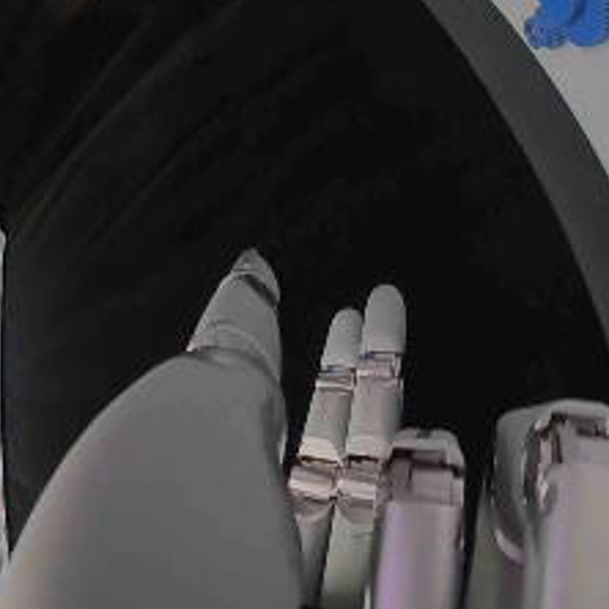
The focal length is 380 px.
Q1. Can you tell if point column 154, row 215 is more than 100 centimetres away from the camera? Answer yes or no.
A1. No.

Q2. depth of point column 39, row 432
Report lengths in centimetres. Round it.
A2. 89 centimetres.

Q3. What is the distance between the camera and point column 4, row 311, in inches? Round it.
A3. 45 inches.

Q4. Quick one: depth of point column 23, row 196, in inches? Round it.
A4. 49 inches.

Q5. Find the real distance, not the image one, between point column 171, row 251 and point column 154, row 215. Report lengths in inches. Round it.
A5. 4 inches.

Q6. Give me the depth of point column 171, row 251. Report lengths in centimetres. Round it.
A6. 75 centimetres.

